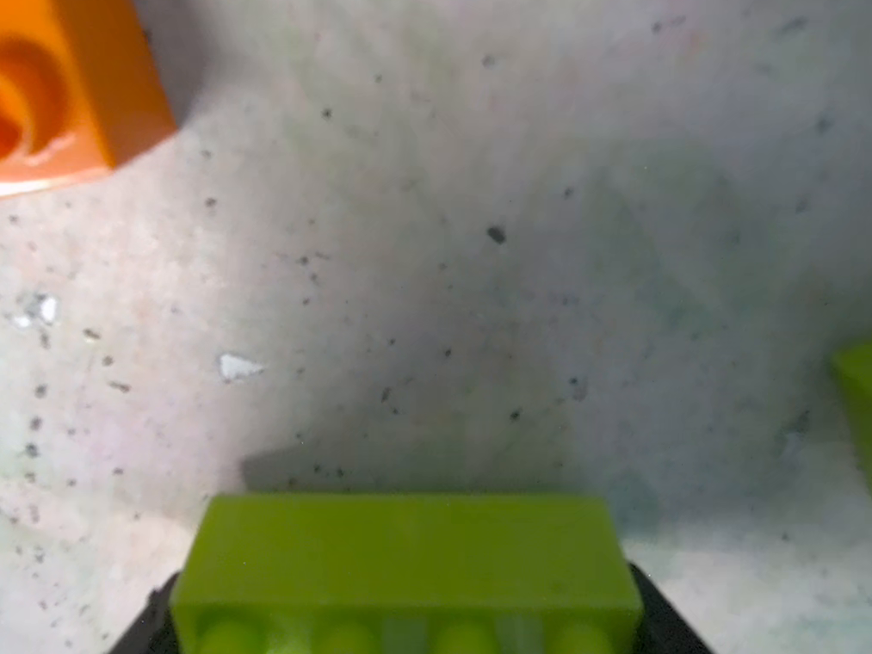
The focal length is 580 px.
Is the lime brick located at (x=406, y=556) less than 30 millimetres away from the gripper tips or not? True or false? True
